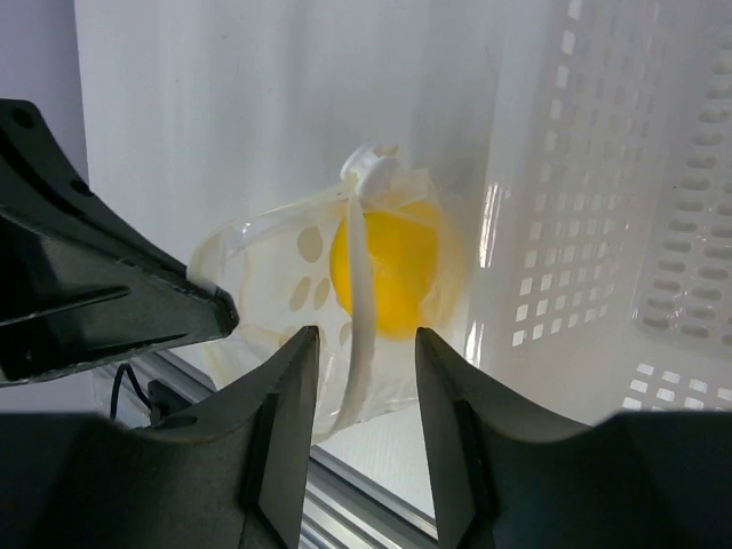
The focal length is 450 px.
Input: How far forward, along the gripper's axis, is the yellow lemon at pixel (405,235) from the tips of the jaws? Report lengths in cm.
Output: About 3.2 cm
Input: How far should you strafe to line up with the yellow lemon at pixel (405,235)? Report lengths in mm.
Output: Right: 14 mm
